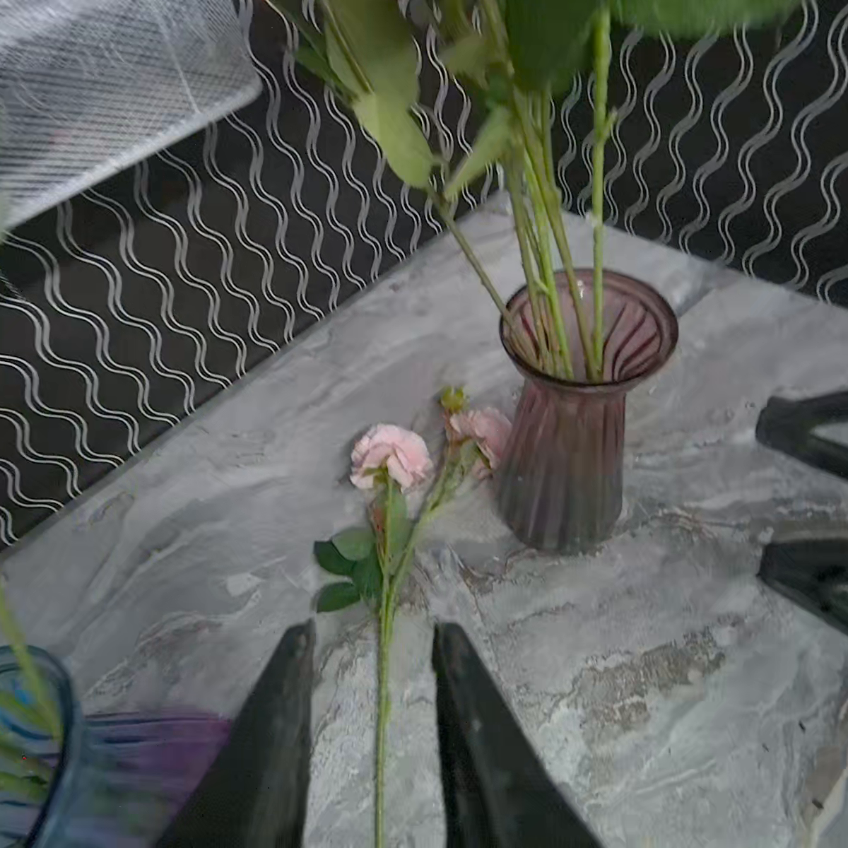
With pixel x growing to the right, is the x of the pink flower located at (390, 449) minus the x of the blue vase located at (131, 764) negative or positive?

positive

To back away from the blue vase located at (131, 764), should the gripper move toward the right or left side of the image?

right

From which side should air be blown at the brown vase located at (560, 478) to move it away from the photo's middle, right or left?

left

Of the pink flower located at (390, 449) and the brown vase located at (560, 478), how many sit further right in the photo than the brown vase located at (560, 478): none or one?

none

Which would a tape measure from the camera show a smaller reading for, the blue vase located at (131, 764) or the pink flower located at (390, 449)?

the blue vase

